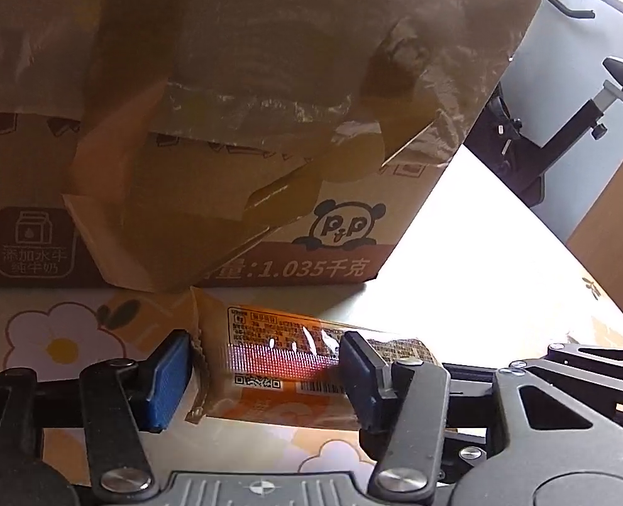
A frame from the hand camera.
depth of the orange-wrapped snack bar near (274, 359)
(in inches) Roughly is fine.
=> Approximately 5 inches.
depth of the taped cardboard box near (148, 57)
(in inches) Roughly is fine.
=> Approximately 6 inches.
depth of the surface at (88, 282)
(in inches) Roughly is fine.
=> Approximately 8 inches.
depth of the surface at (124, 397)
(in inches) Roughly is fine.
=> Approximately 3 inches.
depth of the surface at (122, 430)
(in inches) Roughly is fine.
=> Approximately 3 inches.
depth of the surface at (19, 423)
(in inches) Roughly is fine.
=> Approximately 3 inches.
How far is the surface at (290, 153) from me, looking through this camera in inches? Roughly is fine.
=> Approximately 8 inches.
What is the depth value of the surface at (276, 415) in inches? Roughly is fine.
=> Approximately 5 inches.
